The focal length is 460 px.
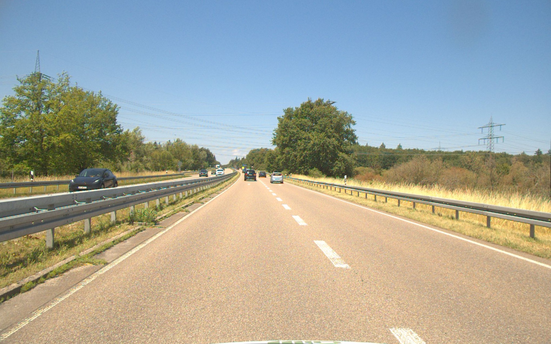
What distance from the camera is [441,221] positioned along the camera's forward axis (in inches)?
566

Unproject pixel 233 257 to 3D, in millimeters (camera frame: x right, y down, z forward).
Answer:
(-832, 1501, 8281)

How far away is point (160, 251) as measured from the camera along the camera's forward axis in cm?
885

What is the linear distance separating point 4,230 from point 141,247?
3.01 m

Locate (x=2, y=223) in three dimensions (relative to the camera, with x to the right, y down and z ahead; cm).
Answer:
(-384, 72, 642)

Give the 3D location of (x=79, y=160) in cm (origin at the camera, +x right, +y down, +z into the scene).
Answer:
(-2615, -103, 6053)

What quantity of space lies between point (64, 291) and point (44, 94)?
53.2m

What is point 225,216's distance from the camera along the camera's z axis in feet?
52.4

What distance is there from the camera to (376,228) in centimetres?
1283

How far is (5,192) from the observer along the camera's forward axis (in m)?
29.0

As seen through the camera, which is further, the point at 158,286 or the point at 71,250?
the point at 71,250

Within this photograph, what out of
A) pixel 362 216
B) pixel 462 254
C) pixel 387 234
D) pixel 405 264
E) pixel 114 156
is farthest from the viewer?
pixel 114 156

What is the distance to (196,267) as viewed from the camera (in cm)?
743

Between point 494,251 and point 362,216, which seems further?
point 362,216

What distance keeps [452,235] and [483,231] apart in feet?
2.94

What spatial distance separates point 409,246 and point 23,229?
7.19 metres

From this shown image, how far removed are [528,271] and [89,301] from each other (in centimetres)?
649

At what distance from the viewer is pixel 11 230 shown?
6759mm

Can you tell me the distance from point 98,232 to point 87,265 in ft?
11.7

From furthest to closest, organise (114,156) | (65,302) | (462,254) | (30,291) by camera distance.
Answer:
1. (114,156)
2. (462,254)
3. (30,291)
4. (65,302)

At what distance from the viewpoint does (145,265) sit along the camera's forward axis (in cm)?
756

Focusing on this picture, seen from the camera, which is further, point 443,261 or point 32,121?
point 32,121

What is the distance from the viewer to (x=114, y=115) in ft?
215
